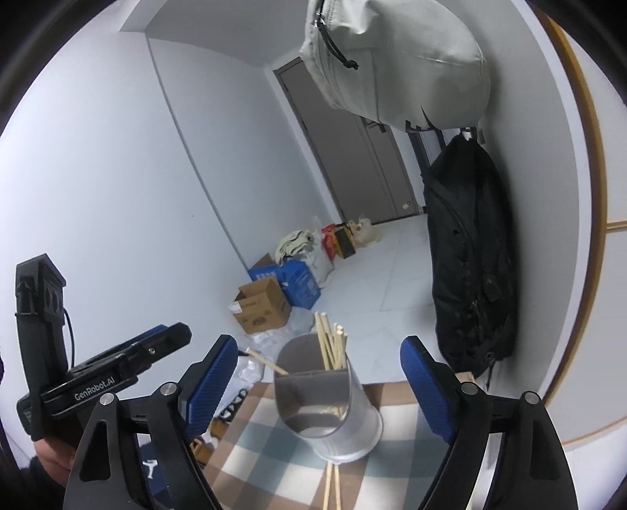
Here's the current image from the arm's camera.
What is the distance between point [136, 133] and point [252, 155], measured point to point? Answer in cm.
94.5 centimeters
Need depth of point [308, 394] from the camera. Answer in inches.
11.7 inches
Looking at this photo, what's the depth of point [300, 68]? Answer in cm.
181.3 centimeters
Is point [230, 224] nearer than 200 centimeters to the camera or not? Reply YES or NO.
YES
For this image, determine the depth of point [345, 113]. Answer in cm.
197.9 centimeters
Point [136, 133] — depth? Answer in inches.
33.2 inches
